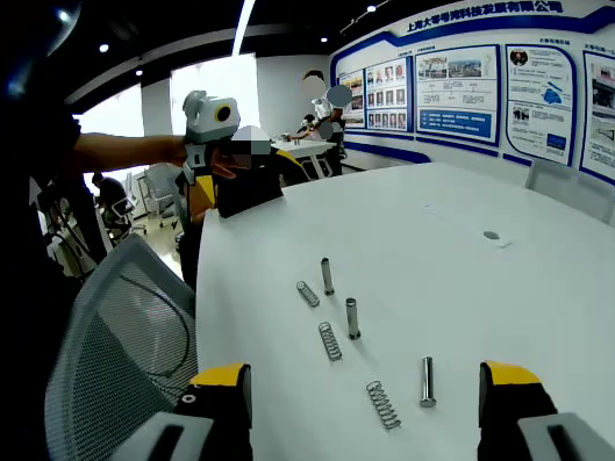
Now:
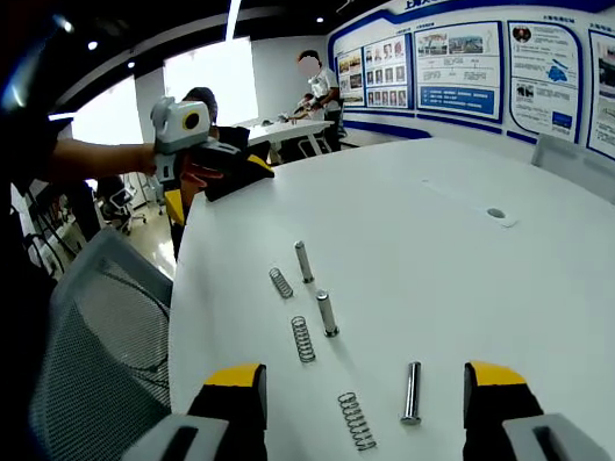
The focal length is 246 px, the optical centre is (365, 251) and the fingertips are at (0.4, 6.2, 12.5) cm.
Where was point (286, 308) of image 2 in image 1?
[313, 315]
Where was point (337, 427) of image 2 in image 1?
[366, 411]
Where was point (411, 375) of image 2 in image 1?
[425, 367]
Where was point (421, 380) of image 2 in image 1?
[434, 371]
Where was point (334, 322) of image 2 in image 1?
[357, 326]
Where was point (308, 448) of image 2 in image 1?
[340, 430]
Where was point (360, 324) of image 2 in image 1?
[379, 329]
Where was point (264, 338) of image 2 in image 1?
[294, 341]
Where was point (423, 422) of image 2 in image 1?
[438, 404]
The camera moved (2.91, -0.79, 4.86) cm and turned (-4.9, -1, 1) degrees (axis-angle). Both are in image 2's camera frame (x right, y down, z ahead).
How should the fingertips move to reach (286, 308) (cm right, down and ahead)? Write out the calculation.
Match in image 1: (313, 315)
Lens distortion: small
Without the rotation = (313, 315) rotated by (4.9, 1, -1) degrees = (319, 294)
Disparity in x = 319 - 286 = 33 px
Pixels from centre = 319 - 365 = -46 px
Depth = (focal length · move right - pixels from centre · move ahead) / disparity = (246 · 2.91 - (-46) · 4.86) / 33 = (715.86 - (-223.56)) / 33 = 939.42 / 33 = 28.5 cm
Right of the camera ≈ -9.7 cm
Down from the camera ≈ 7.0 cm
Offset = (right, down, depth) - fingertips = (-9.7, 7.0, 28.5) - (0.4, 6.2, 12.5) = (-10.1, 0.8, 16.0) cm
Is that point where the fingertips would close? no
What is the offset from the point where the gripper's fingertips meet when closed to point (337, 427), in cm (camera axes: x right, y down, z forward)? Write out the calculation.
Match in image 1: (366, 411)
Lens distortion: too large to triangulate
Estimated depth ≈ 16.4 cm
Right of the camera ≈ -2.3 cm
Down from the camera ≈ 14.6 cm
Offset = (right, down, depth) - fingertips = (-2.3, 14.6, 16.4) - (0.4, 6.2, 12.5) = (-2.7, 8.4, 3.9) cm
Is that point where the fingertips would close? no
